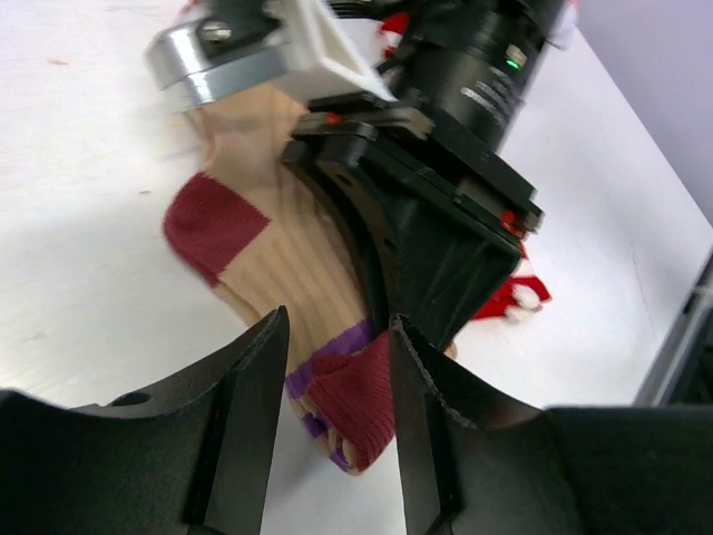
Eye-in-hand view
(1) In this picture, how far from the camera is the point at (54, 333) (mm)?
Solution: The depth is 166 mm.
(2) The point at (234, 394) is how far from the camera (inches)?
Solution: 3.3 in from the camera.
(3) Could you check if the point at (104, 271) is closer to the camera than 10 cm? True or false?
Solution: False.
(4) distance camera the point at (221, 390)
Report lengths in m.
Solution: It's roughly 0.081 m from the lens.
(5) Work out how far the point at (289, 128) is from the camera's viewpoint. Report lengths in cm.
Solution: Around 23.8 cm.
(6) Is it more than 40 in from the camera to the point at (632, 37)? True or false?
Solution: False.
